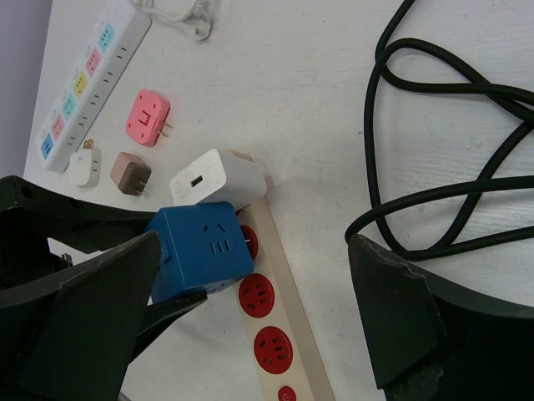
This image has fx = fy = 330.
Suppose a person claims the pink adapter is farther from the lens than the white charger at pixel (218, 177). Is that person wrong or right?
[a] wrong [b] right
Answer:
b
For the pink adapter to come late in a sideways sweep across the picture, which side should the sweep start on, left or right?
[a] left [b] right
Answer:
b
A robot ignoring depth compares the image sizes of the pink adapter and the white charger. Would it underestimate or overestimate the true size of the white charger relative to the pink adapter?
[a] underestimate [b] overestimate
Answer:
b
